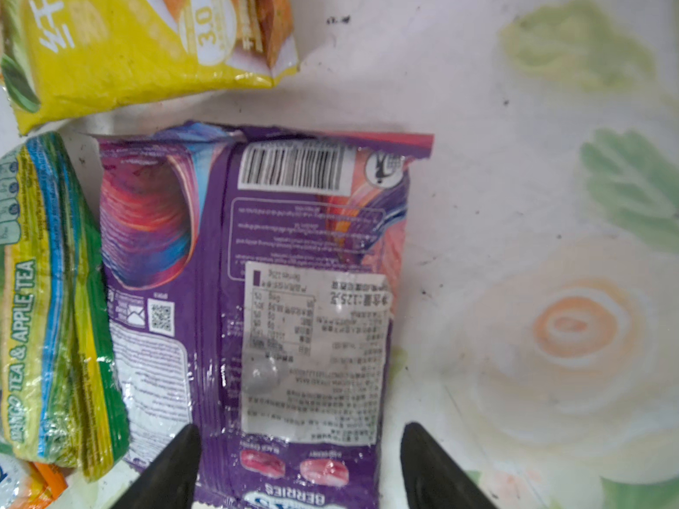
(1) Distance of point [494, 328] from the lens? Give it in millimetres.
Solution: That's 111 mm.
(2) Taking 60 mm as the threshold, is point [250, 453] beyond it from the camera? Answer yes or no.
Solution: Yes
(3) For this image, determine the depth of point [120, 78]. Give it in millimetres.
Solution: About 98 mm from the camera.
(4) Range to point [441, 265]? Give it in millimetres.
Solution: Around 111 mm.
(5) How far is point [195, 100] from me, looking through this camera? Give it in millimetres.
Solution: Roughly 115 mm from the viewpoint.
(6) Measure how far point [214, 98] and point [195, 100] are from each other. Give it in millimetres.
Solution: 8 mm
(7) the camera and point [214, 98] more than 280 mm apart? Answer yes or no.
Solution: No
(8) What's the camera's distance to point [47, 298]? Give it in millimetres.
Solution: Looks like 97 mm.
